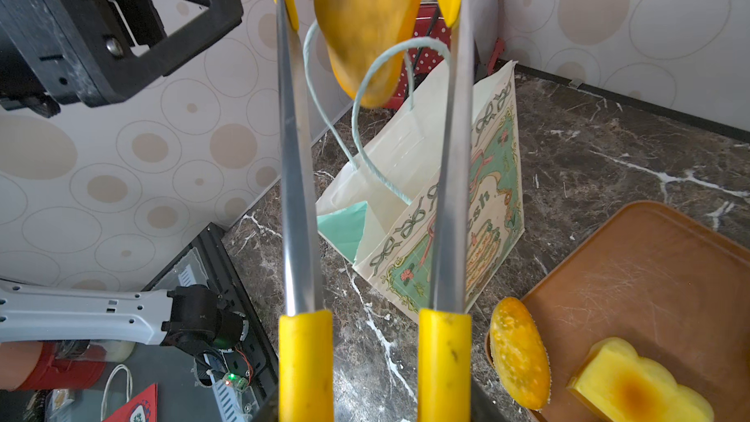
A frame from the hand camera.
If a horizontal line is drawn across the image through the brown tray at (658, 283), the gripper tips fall below it.
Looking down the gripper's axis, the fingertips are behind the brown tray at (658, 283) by 220 mm.
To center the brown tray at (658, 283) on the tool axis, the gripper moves 350 mm right and 122 mm down.
